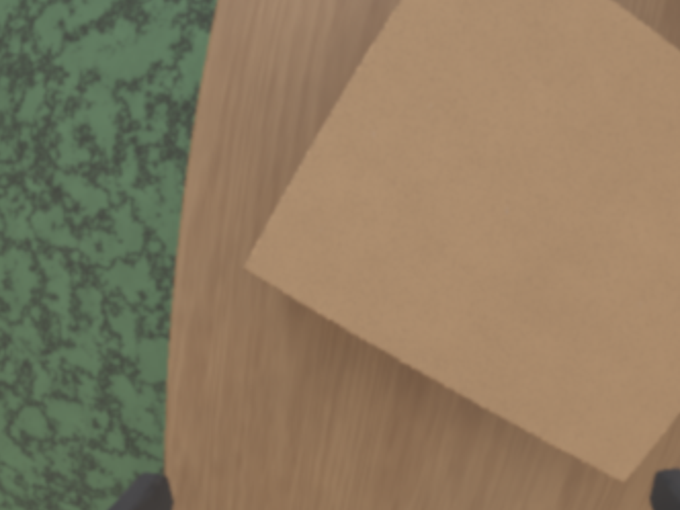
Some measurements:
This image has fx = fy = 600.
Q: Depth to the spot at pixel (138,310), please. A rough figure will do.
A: 121 cm
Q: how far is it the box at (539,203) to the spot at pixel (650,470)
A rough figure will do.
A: 20 cm
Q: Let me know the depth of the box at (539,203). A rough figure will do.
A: 25 cm
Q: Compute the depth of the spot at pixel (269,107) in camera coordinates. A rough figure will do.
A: 30 cm
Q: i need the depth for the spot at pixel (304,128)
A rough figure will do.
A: 30 cm
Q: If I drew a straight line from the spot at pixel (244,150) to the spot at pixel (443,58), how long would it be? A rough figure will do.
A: 12 cm
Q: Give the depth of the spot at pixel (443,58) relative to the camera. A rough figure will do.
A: 24 cm
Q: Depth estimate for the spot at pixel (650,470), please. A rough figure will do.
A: 32 cm
